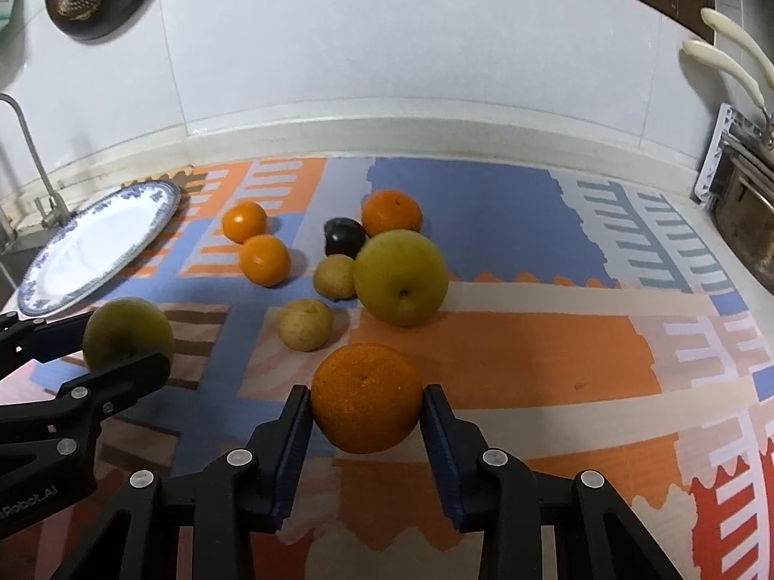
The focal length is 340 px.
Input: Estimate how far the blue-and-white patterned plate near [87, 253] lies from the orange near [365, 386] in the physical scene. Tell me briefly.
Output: Straight-line distance, the orange near [365, 386] to the blue-and-white patterned plate near [87, 253]: 33.5cm.
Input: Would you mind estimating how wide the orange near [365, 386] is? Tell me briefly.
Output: The real-world width of the orange near [365, 386] is close to 3.7cm.
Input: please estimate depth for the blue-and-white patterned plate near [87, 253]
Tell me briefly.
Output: The camera sees the blue-and-white patterned plate near [87, 253] at a depth of 25.9cm.
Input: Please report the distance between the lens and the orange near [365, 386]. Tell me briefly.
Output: The camera sees the orange near [365, 386] at a depth of 10.5cm.
